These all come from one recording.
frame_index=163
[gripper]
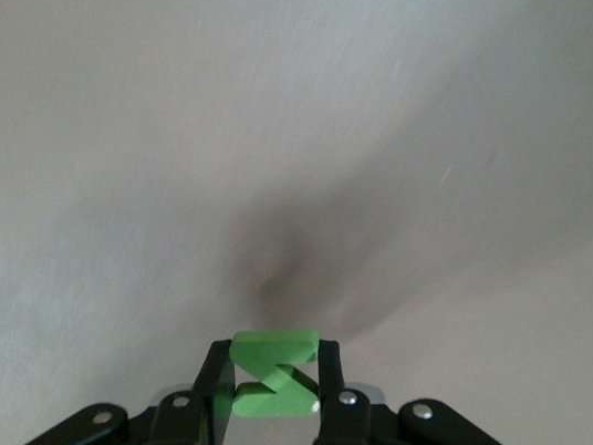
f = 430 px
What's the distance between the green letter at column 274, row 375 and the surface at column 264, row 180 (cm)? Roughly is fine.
The green letter at column 274, row 375 and the surface at column 264, row 180 are 7 cm apart.
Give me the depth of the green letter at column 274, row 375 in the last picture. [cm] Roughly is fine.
The distance between the lens and the green letter at column 274, row 375 in the last picture is 15 cm.
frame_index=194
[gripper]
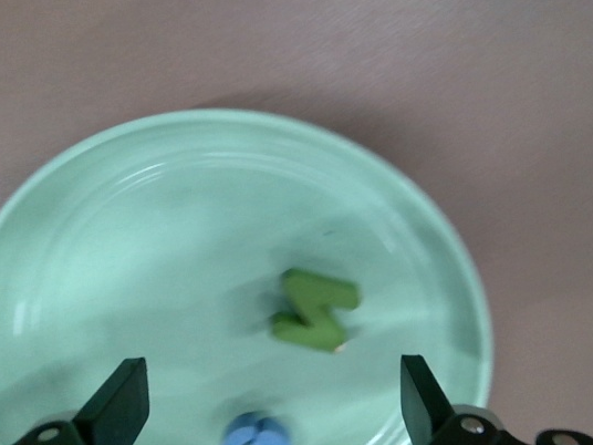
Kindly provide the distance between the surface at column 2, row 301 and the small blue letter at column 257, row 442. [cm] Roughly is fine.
From the surface at column 2, row 301 to the small blue letter at column 257, row 442 it is 12 cm.
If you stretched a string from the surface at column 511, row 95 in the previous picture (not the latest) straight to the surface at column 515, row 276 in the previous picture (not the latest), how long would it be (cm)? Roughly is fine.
In the real scene, the surface at column 511, row 95 in the previous picture (not the latest) and the surface at column 515, row 276 in the previous picture (not the latest) are separated by 7 cm, point to point.
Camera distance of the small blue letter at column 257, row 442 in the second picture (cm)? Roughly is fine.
The distance from the camera to the small blue letter at column 257, row 442 in the second picture comes out to 19 cm.
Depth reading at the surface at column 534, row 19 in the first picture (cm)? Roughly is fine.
The surface at column 534, row 19 in the first picture sits 16 cm from the camera.
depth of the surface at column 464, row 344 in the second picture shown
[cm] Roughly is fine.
The surface at column 464, row 344 in the second picture shown is at a depth of 16 cm.
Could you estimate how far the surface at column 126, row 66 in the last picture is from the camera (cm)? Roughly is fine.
Looking through the camera, the surface at column 126, row 66 in the last picture is about 16 cm away.
